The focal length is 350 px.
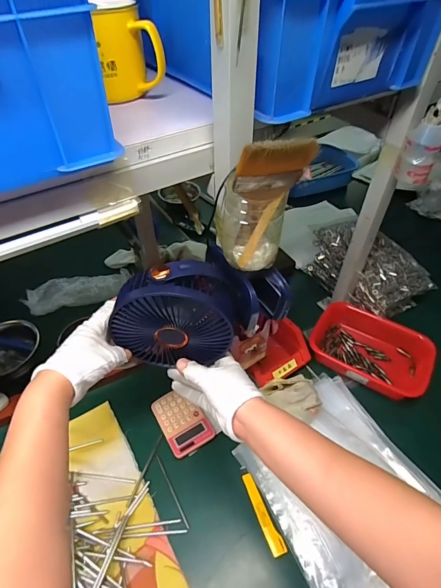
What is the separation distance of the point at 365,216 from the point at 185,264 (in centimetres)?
37.9

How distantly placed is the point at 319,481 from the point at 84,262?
2.470ft

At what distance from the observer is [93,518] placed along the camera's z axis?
21.13 inches

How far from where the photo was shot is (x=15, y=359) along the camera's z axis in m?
0.70

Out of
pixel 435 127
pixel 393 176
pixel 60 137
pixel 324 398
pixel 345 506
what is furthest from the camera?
pixel 324 398

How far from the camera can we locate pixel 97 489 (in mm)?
566

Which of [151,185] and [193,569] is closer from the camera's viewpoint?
[151,185]

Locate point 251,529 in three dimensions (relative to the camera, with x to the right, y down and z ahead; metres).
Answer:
(0.045, 0.349, 0.521)

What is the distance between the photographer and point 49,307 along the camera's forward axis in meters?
0.81

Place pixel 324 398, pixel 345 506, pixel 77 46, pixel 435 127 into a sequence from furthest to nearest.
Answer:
1. pixel 324 398
2. pixel 435 127
3. pixel 345 506
4. pixel 77 46

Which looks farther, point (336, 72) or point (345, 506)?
point (336, 72)

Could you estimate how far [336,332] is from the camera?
76.1 centimetres

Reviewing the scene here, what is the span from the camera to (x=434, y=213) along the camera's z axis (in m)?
1.05

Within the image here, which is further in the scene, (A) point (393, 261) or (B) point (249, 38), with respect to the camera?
(A) point (393, 261)

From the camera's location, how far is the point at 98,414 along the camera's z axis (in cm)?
69.7

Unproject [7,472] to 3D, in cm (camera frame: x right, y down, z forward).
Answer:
(-17.3, 14.5, 28.6)

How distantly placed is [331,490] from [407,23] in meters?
0.47

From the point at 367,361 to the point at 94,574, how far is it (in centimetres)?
58.1

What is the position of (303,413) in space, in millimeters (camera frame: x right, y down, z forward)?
(135, 196, 575)

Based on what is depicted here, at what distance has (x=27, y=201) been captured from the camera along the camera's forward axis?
0.986ft

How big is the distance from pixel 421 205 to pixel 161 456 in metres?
1.02

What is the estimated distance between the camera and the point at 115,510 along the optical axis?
0.55 m

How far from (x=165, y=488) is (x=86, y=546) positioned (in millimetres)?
131
